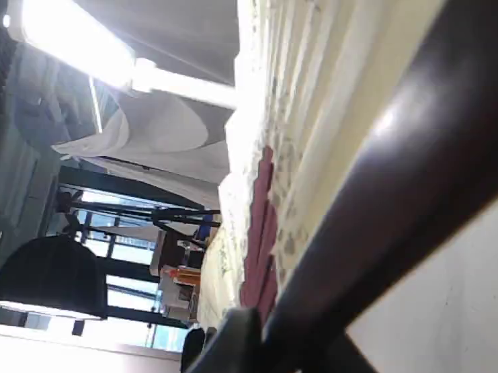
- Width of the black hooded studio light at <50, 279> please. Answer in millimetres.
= 613
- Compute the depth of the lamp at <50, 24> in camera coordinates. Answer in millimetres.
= 398
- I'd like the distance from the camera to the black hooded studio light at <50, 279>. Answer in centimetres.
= 363
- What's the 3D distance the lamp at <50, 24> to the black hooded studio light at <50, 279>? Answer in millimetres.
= 3503
